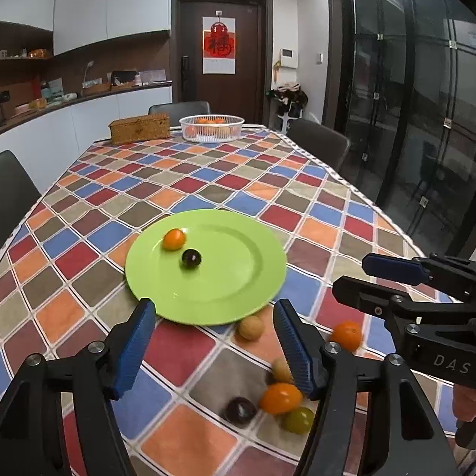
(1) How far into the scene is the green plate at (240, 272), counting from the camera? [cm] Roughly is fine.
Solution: 31
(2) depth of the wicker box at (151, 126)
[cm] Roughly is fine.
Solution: 84
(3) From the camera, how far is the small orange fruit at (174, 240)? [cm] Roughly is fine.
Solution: 33
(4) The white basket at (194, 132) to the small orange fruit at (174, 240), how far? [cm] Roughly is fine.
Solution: 62
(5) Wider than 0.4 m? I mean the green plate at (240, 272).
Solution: No
